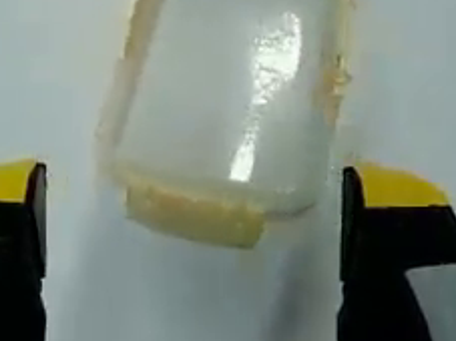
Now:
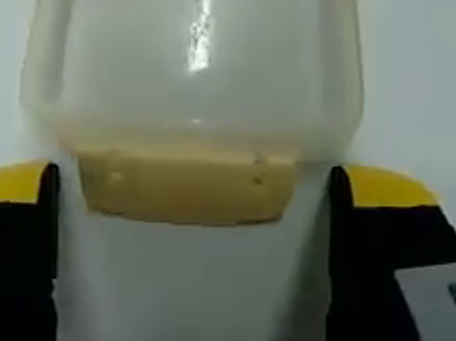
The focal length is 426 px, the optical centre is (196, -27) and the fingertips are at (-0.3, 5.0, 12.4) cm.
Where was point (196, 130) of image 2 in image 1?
[207, 180]
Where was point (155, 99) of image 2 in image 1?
[185, 155]
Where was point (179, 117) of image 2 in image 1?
[197, 170]
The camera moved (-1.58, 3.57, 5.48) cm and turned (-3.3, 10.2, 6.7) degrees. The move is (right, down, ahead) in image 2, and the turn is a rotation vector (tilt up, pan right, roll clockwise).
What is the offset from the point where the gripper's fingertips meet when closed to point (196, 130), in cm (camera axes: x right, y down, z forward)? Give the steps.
In image 1: (207, 180)
Lens distortion: too large to triangulate
Depth ≈ 12.9 cm
Right of the camera ≈ 0.0 cm
Down from the camera ≈ 5.0 cm
From the fingertips = (right, down, depth) - fingertips = (0.0, 5.0, 12.9) - (-0.3, 5.0, 12.4) = (0.3, 0.0, 0.5) cm
Between the fingers? yes
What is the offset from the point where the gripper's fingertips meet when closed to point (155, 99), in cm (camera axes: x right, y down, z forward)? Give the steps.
In image 1: (185, 155)
Lens distortion: too large to triangulate
Depth ≈ 13.4 cm
Right of the camera = (x - centre x) · depth / focal length = (155 - 196) · 13.4 / 426 = -1.3 cm
Down from the camera = (y - centre y) · depth / focal length = (99 - (-27)) · 13.4 / 426 = 4.0 cm
From the fingertips = (right, down, depth) - fingertips = (-1.3, 4.0, 13.4) - (-0.3, 5.0, 12.4) = (-1.0, -1.0, 1.0) cm
Between the fingers? maybe
